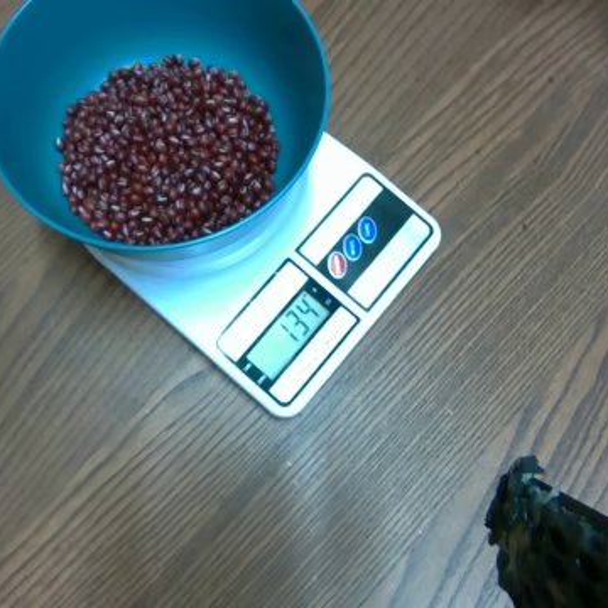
Looking through the wrist camera, the vertical separation between the gripper's forward line and the bowl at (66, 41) is 7.1 centimeters up.
The display is located 22.5 centimeters from the end effector's fingertips.
The bowl is positioned to the gripper's left.
In the pointing direction, the distance still to close between the jaws and the bowl is 26.1 centimeters.
